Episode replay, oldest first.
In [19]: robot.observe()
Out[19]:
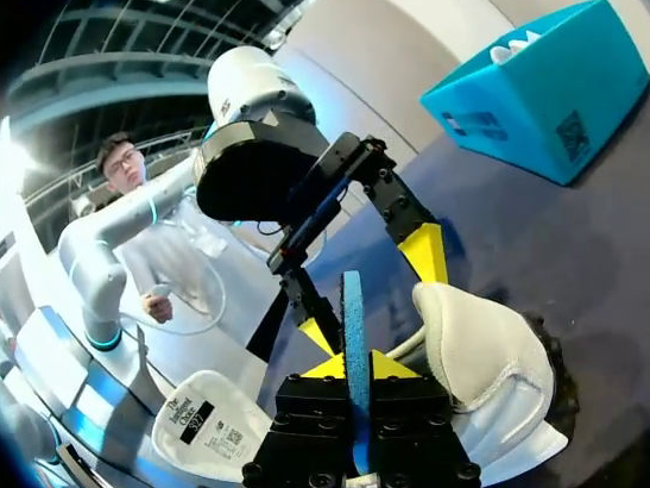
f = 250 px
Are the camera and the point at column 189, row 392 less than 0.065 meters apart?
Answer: nope
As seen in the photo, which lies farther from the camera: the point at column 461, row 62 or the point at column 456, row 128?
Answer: the point at column 461, row 62
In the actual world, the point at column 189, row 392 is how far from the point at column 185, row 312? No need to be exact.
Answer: 0.73 meters
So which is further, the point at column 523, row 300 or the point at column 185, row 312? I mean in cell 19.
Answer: the point at column 185, row 312
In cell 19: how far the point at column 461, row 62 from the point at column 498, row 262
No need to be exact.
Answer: 1.46 meters
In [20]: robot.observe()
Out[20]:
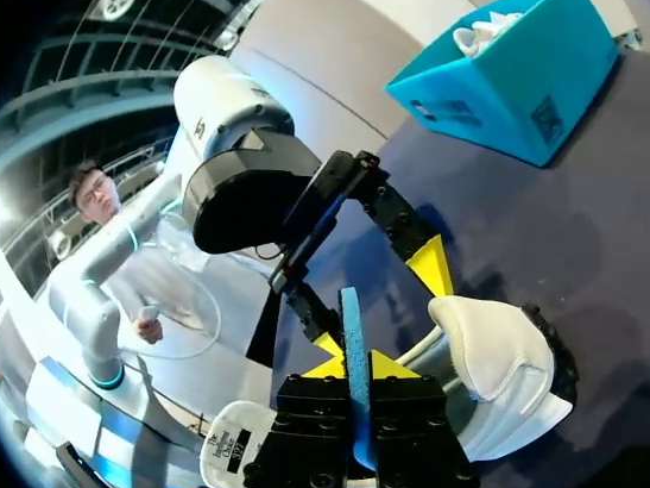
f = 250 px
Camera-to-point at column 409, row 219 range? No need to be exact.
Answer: 0.15 meters
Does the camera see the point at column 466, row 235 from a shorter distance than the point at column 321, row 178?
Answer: nope
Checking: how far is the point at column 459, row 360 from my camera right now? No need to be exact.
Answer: 0.07 meters
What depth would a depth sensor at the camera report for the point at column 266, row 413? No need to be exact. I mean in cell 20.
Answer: 0.14 meters
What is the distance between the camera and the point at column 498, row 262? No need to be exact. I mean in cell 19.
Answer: 0.20 meters
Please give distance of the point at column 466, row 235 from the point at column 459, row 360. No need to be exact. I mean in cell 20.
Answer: 0.22 meters
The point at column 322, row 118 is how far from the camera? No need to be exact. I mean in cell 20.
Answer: 1.63 meters
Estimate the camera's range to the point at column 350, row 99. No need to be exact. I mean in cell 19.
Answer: 1.55 meters
